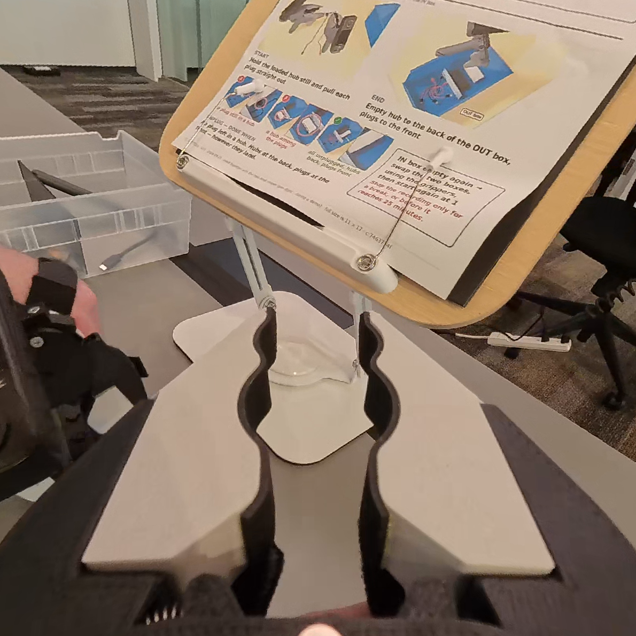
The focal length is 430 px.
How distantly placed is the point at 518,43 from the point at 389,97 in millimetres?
84

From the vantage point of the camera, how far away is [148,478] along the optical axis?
0.241ft

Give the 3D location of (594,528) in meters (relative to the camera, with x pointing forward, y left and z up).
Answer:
(0.065, -0.044, -0.034)

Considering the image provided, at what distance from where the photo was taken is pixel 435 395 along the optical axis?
9.5 cm

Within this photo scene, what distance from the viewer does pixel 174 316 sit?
1.594ft

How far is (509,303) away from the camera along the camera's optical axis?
79.70 inches

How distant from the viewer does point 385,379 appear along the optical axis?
0.10 m

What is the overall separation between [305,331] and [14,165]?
0.45 metres

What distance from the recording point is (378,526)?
0.07m

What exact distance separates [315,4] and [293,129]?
11.8 centimetres

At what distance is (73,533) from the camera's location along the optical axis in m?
0.06

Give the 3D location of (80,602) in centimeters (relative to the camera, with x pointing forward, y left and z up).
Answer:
(5.4, 3.2, -3.9)

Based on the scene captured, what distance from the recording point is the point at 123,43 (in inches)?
191.45

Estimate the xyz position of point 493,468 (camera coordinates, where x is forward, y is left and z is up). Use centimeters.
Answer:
(7.6, -3.2, -2.8)

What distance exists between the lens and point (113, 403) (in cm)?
25.4
